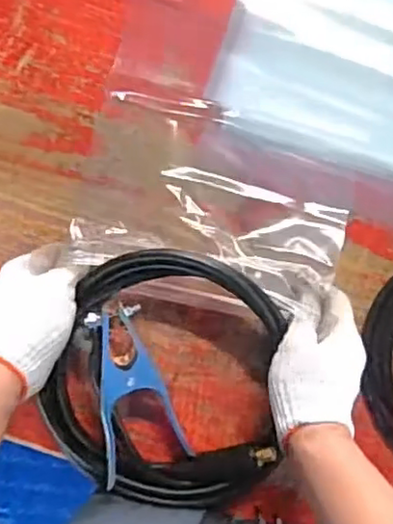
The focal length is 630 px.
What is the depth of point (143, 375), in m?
0.54
